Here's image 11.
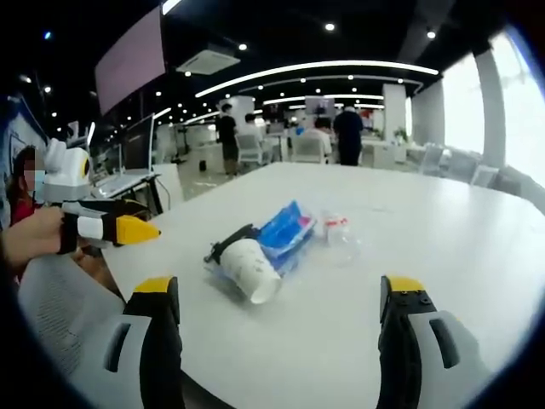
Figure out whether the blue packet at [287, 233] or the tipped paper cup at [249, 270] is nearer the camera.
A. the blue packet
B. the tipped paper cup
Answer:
B
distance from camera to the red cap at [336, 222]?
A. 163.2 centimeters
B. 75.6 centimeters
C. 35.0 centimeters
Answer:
C
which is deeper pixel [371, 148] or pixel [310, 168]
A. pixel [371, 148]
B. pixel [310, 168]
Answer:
A
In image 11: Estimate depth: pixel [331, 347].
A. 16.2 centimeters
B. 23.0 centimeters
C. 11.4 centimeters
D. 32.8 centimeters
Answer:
A
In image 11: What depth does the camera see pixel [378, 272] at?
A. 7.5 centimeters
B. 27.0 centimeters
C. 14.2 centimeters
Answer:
B
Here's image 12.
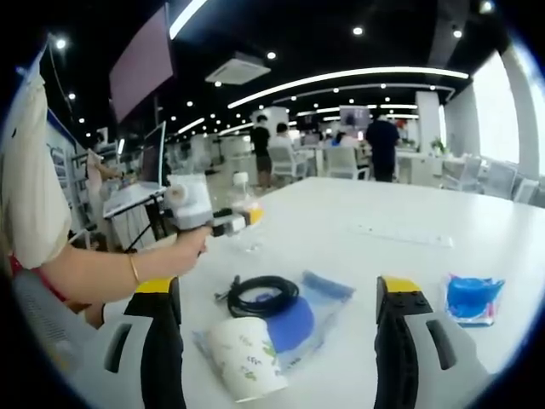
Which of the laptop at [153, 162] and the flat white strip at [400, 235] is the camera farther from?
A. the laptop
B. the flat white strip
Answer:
A
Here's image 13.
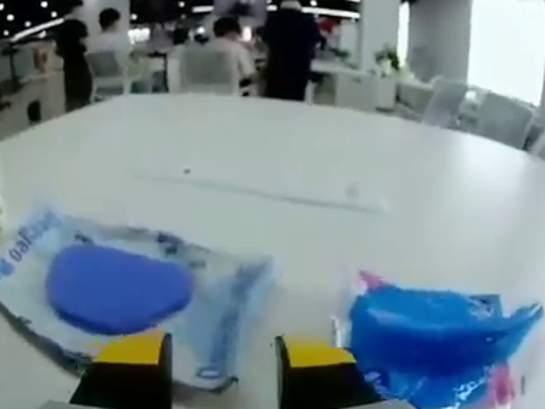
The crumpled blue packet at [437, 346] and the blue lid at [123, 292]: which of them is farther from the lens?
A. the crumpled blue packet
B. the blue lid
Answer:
B
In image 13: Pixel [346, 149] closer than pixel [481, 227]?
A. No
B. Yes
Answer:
A
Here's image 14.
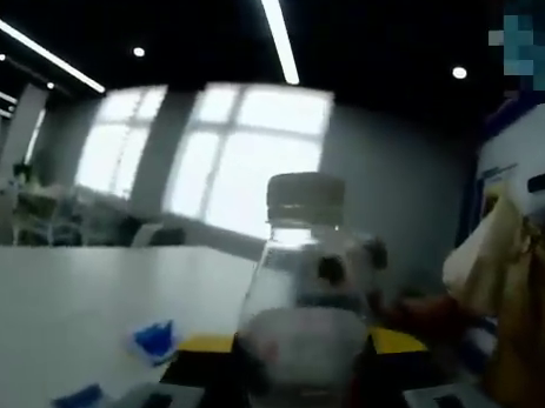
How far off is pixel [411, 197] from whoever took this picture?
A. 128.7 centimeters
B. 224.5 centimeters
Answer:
B
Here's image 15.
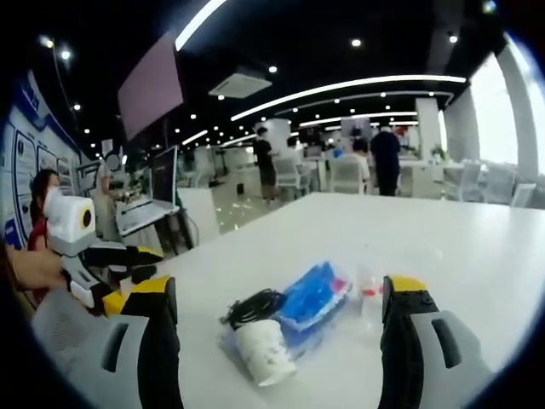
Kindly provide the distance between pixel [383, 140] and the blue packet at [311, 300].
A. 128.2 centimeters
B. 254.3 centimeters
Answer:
B
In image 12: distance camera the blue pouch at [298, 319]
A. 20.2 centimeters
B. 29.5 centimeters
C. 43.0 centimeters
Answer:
A
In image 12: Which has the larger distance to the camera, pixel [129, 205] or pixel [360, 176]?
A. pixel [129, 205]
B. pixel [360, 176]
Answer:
B
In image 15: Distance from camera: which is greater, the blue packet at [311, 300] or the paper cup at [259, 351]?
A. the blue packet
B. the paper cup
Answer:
A
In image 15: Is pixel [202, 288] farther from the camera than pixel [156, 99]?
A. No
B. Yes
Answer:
A
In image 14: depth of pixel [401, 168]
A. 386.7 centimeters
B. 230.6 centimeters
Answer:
B
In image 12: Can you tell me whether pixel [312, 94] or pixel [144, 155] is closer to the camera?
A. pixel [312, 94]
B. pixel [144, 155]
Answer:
B
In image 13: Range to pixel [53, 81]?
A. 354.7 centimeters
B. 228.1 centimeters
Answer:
A
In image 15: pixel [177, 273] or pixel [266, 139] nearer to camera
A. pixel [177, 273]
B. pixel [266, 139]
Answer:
A
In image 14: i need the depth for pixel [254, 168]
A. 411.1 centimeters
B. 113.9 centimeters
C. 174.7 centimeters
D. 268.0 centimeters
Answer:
D
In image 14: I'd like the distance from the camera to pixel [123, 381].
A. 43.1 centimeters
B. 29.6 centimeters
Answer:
B
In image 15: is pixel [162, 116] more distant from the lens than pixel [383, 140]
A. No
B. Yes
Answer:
A
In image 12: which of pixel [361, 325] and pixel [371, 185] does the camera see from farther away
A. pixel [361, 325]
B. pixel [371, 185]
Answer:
B
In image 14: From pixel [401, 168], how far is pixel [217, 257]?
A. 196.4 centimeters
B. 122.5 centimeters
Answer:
A
